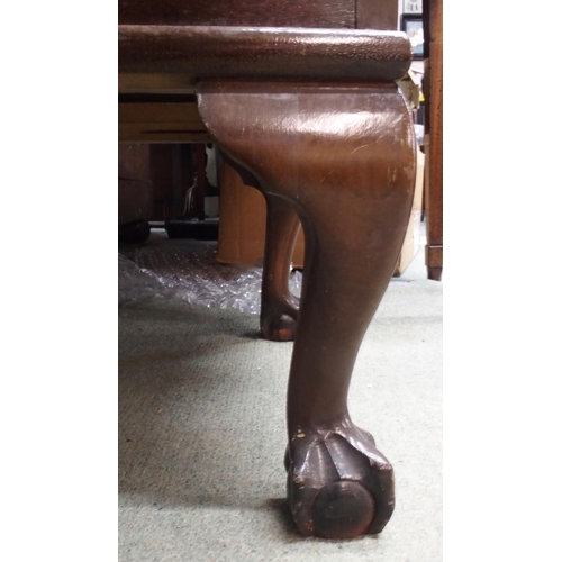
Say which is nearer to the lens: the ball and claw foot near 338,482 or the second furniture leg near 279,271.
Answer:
The ball and claw foot.
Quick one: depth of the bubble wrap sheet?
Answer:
5.7 ft.
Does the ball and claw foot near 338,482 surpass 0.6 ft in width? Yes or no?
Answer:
No.
